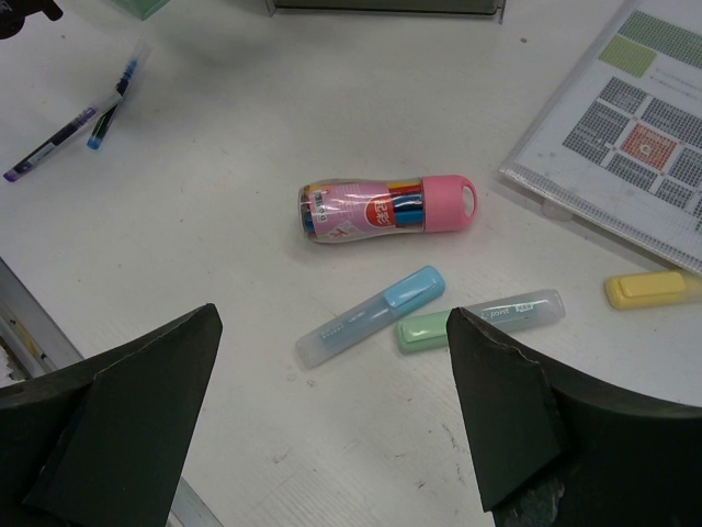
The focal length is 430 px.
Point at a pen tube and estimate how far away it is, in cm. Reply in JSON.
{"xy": [422, 286], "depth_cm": 31.3}
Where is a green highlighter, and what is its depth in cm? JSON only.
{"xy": [540, 307], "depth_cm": 29.9}
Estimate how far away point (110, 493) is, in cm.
8.3
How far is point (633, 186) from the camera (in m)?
0.317
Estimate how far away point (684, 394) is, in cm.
27.4
